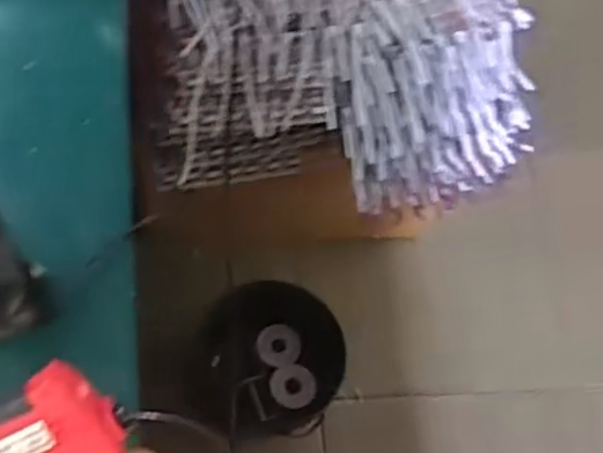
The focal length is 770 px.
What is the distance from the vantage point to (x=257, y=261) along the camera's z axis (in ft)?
3.95

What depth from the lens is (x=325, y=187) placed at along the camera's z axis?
118.5 centimetres

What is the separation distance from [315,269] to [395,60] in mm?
403

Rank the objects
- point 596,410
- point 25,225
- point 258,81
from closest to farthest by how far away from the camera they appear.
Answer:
point 25,225, point 258,81, point 596,410

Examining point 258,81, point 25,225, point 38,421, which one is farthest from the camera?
point 258,81

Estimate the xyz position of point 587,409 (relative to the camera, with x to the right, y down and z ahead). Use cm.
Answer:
(41.4, 27.5, 121.7)

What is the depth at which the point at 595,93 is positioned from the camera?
1.83 m

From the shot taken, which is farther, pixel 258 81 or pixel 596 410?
pixel 596 410

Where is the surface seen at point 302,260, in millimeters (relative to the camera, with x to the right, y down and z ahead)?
(-3, 54, 1208)

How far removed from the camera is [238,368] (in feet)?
3.63

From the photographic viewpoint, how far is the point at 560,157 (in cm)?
188.8

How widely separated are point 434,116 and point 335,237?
33.4 cm

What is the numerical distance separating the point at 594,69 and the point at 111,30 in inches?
58.56

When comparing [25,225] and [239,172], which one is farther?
[239,172]

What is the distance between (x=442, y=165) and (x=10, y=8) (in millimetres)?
561

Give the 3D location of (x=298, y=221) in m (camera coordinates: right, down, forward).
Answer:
(-0.010, -0.006, 1.198)

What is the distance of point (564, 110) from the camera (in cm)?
187.7

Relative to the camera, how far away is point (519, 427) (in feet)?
3.97

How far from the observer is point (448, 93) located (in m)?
0.91

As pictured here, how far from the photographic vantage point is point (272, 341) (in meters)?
1.12

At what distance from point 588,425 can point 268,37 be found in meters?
0.76

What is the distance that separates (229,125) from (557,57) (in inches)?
46.85
